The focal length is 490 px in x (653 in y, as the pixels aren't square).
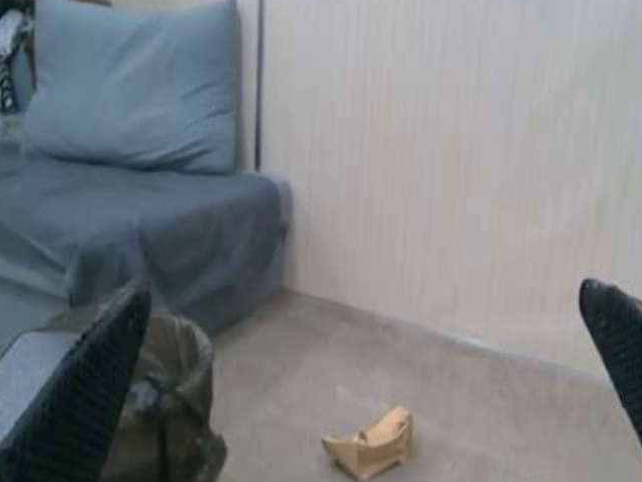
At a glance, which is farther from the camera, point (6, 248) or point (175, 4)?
point (175, 4)

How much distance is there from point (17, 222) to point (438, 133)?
104.9 centimetres

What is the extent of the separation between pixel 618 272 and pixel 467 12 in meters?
0.634

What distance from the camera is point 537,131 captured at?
128.3 cm

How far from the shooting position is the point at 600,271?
1.260 metres

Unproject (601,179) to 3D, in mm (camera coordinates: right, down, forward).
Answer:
(701, -114, 1231)

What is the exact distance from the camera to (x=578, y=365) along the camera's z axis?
1317 mm

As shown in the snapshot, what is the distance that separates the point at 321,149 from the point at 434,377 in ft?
2.128

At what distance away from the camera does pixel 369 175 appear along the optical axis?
151.6 cm

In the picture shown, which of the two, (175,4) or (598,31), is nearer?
(598,31)

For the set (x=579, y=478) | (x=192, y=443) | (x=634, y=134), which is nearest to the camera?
(x=192, y=443)

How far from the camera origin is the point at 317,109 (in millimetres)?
1563

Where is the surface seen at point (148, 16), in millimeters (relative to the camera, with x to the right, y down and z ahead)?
(-553, -540, 1616)

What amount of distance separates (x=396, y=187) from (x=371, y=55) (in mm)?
297

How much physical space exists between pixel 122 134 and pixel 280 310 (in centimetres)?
62.9

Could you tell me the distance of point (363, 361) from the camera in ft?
4.265

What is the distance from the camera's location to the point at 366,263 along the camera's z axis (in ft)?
5.118

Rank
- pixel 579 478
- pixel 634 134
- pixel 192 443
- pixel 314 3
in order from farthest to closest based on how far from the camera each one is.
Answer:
1. pixel 314 3
2. pixel 634 134
3. pixel 579 478
4. pixel 192 443

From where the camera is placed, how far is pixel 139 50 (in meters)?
1.585

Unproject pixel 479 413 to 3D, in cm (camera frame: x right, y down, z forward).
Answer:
(36.5, 29.7, 111.3)

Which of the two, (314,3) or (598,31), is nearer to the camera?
(598,31)

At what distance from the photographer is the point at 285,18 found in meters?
1.570

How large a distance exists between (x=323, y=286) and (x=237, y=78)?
0.595 metres
